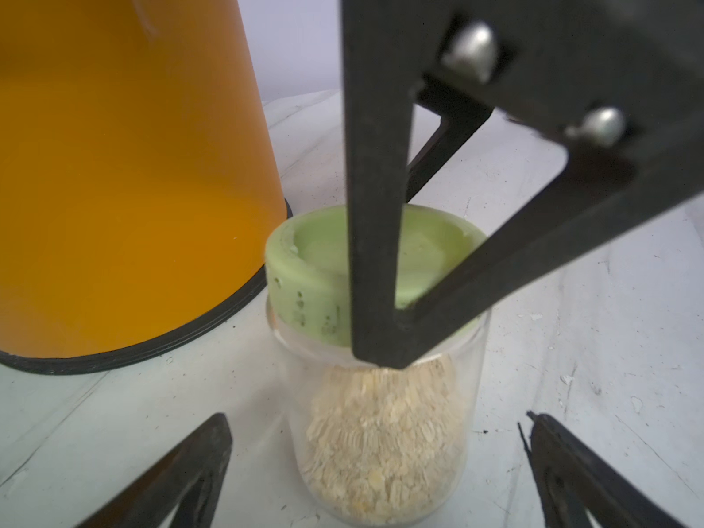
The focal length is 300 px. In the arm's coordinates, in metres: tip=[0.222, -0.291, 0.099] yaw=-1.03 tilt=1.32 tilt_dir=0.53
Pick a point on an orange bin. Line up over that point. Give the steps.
Orange bin: at (125, 194)
Going straight down, the gripper lands at: (386, 431)
Gap right in the picture ≈ -0.123 m
Gap up in the picture ≈ 0.086 m
Picture right, in the arm's axes = (cos(yaw), sin(yaw)) = (cos(-1.03), sin(-1.03)) = (0.515, -0.857)
Picture up, in the arm's axes = (-sin(yaw), cos(yaw)) = (0.857, 0.515)
Move = gap right · picture right + gap up · picture up = -0.123 · (0.515, -0.857) + 0.086 · (0.857, 0.515) = (0.010, 0.150) m
Goal = tip + move = (0.222, -0.291) + (0.010, 0.150) = (0.232, -0.141) m
Distance to move = √(0.010² + 0.150²) = 0.150 m
Lined up before moving (within 0.02 m)? 0.150 ≥ 0.02, so no
